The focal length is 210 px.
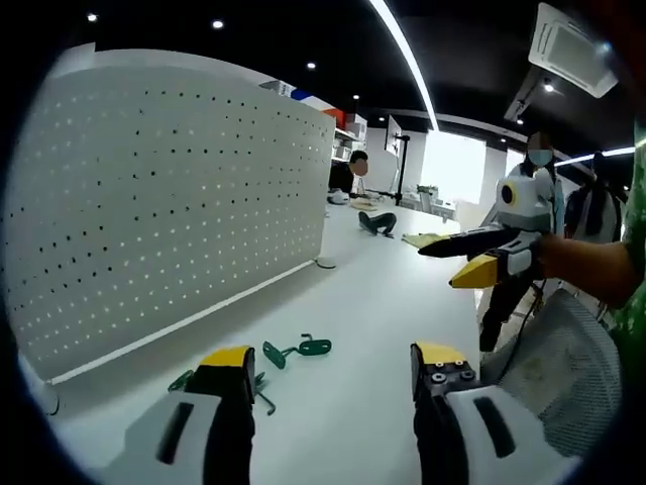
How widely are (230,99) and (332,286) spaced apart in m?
0.400

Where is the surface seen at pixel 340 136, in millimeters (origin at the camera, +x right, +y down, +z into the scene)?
(226, -2363, 4110)

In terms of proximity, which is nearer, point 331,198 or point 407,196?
point 331,198

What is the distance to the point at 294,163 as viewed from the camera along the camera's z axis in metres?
0.388

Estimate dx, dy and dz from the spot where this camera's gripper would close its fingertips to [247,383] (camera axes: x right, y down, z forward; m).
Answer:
(-0.035, 0.011, -0.046)

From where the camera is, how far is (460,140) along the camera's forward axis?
4317mm

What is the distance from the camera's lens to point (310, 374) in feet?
0.769

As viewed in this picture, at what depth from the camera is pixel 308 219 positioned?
19.08 inches

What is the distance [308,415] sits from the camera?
0.177 meters

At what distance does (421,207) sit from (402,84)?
2537mm

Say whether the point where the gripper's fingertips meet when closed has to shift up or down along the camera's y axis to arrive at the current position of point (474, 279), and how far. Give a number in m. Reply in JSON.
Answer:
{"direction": "up", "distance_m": 0.023}

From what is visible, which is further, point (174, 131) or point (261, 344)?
point (261, 344)

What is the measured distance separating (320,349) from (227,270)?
0.196 metres

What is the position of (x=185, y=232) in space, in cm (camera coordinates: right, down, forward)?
(-19.8, -2.1, 24.3)

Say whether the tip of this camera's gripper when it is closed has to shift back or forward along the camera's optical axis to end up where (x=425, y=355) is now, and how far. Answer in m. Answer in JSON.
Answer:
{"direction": "back", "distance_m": 0.041}

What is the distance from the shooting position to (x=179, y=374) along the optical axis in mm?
182

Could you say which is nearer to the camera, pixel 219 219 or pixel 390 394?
pixel 390 394

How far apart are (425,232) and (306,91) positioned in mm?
3808

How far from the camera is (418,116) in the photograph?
14.121 ft

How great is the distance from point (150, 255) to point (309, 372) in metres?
0.255

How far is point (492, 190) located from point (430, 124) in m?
2.374

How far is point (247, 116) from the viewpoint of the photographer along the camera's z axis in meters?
0.263

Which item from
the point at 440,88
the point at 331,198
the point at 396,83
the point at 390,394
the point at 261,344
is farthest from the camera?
the point at 396,83

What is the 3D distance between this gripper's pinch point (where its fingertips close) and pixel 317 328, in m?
0.212

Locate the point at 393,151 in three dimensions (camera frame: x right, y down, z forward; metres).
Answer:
(0.653, -1.002, 1.980)

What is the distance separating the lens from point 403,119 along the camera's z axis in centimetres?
481.9

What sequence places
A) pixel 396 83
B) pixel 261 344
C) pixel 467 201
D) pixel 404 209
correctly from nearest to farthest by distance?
1. pixel 261 344
2. pixel 404 209
3. pixel 396 83
4. pixel 467 201
